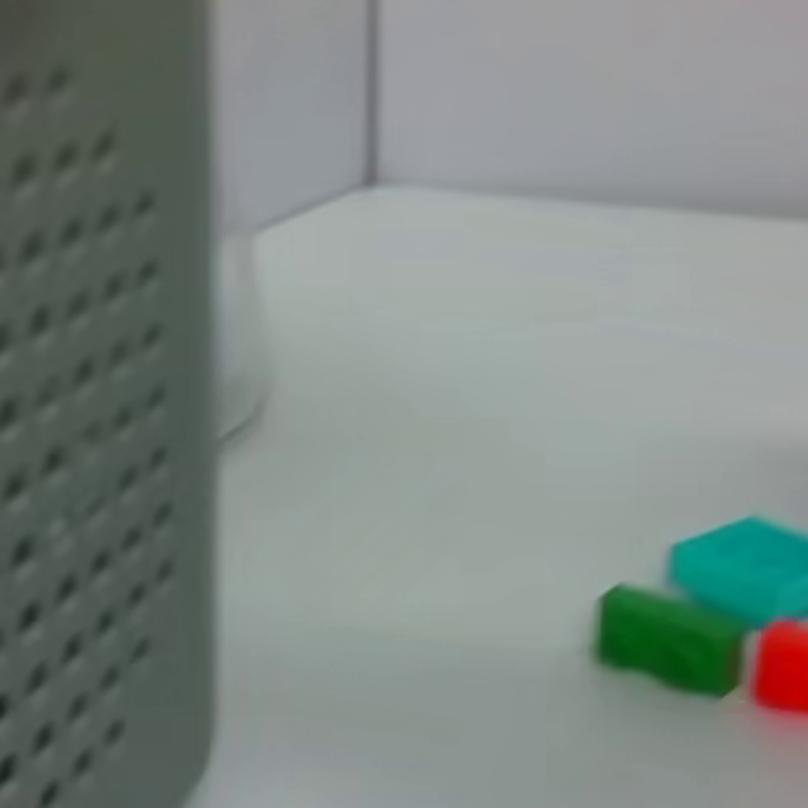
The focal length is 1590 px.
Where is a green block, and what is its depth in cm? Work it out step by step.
Location: (670, 638)
Opposite edges: (600, 618), (742, 665)
Size in the image = √((742 − 600)² + (665 − 618)²) = 150 px
True size ≈ 3.2 cm
Distance from the camera = focal length × true size / size in the image = 1590 × 3.2 / 150 = 33.9 cm
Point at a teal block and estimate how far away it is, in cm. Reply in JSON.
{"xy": [762, 573], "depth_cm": 37.6}
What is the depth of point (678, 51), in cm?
76.5
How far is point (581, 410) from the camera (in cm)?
51.8
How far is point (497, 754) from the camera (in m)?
0.327
